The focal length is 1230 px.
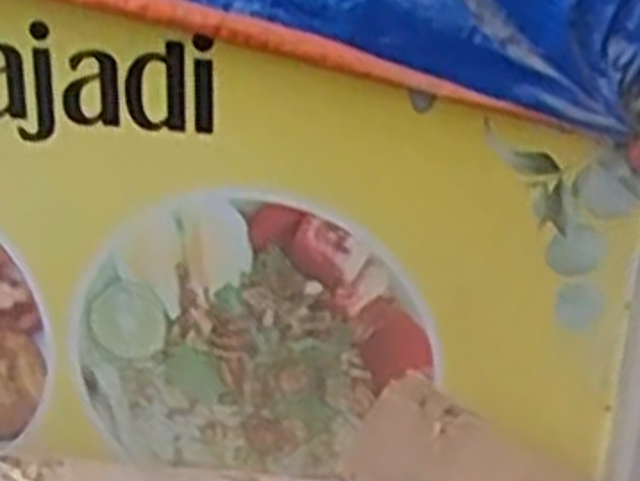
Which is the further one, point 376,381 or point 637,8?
point 376,381

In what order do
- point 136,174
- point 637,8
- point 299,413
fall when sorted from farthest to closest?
point 299,413 > point 136,174 > point 637,8

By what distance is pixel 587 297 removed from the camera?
141.3 centimetres

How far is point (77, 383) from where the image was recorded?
1.525m

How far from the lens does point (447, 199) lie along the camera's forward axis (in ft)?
4.595

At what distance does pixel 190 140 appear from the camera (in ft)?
4.532

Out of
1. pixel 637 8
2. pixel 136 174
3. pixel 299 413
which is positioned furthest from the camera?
pixel 299 413

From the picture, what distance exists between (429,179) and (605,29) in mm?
253

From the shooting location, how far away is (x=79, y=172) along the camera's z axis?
1401mm

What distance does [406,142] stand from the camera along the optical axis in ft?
4.514

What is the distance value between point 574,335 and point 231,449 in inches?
18.01

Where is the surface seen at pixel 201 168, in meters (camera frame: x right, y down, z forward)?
(-0.133, -0.079, 1.385)

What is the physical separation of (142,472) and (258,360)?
19.6 centimetres

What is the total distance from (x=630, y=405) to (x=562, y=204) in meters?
0.233

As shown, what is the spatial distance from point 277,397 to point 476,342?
265 millimetres

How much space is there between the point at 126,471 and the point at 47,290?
0.238 metres

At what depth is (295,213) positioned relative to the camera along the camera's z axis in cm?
140.0

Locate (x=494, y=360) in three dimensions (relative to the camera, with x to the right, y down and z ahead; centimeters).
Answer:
(20.4, 14.0, 143.7)

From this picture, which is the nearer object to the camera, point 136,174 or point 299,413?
point 136,174

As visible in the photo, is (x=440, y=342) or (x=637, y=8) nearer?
(x=637, y=8)

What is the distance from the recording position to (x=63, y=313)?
149.0 centimetres

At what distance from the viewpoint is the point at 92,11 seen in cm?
131.4

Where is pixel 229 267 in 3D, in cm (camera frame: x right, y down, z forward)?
(-10.6, 3.2, 144.2)
